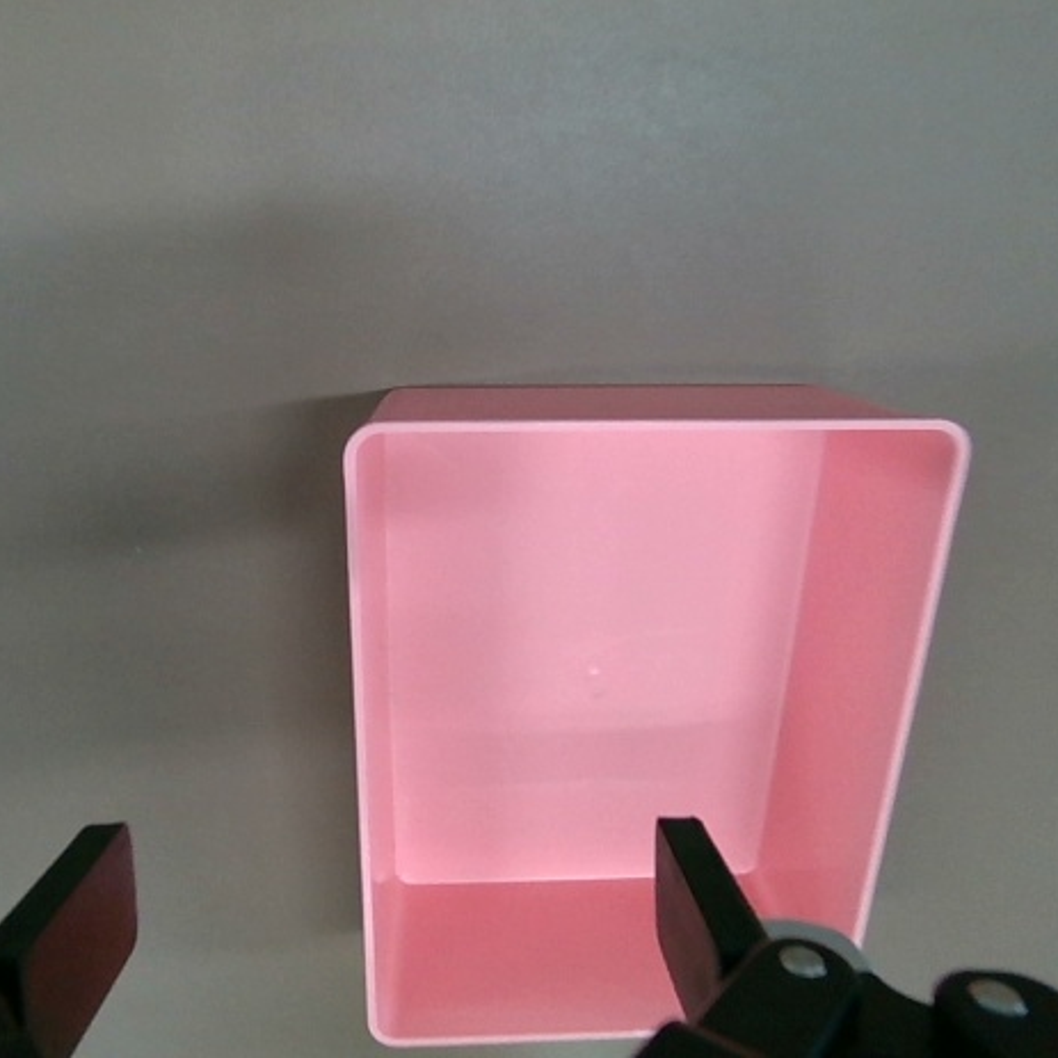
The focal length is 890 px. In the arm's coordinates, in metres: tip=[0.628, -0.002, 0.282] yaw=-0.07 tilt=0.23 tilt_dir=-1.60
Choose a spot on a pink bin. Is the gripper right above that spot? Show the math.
Pink bin: at (634, 645)
Where the gripper would land: (418, 438)
Error right in the picture ~ 0.113 m
Error up in the picture ~ -0.117 m
Picture right, in the arm's axes = (cos(yaw), sin(yaw)) = (cos(-0.07), sin(-0.07)) = (0.998, -0.070)
Picture up, in the arm's axes = (-sin(yaw), cos(yaw)) = (0.070, 0.998)
Move = error right * picture right + error up * picture up = 0.113 * (0.998, -0.070) + (-0.117) * (0.070, 0.998) = (0.105, -0.125) m
New position = tip + move = (0.628, -0.002) + (0.105, -0.125) = (0.733, -0.127) m
Distance to move = sqrt(0.105**2 + (-0.125)**2) = 0.163 m
Lined up (within 0.02 m)? 0.163 >= 0.02, so no
